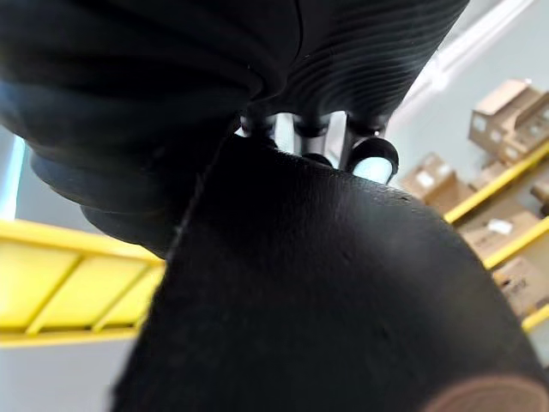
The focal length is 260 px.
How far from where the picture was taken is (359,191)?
0.088 m

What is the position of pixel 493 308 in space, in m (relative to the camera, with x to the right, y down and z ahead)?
(0.072, 0.029, 0.081)

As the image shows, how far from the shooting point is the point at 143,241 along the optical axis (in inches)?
3.42

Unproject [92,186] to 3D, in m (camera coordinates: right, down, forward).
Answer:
(-0.045, -0.008, 0.067)

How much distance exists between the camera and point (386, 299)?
67 mm

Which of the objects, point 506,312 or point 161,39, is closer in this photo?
point 161,39

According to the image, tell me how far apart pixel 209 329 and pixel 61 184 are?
0.201 feet

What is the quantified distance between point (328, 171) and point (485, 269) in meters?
0.073

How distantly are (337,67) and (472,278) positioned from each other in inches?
3.33

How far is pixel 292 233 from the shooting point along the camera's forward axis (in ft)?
0.238

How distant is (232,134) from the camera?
7.9cm

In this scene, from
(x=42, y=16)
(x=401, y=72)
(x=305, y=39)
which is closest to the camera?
(x=42, y=16)

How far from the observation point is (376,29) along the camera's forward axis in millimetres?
77

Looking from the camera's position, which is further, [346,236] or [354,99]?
[354,99]

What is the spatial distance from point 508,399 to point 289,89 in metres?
0.107

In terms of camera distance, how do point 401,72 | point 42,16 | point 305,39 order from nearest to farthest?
1. point 42,16
2. point 305,39
3. point 401,72

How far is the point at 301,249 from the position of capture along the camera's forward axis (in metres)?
0.070

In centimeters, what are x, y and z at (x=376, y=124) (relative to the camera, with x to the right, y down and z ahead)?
(5.9, -5.1, 14.1)

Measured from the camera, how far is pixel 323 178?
85 millimetres

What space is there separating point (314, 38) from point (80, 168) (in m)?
0.071

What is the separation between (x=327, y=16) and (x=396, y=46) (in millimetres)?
28

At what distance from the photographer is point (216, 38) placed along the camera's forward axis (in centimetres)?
5.4
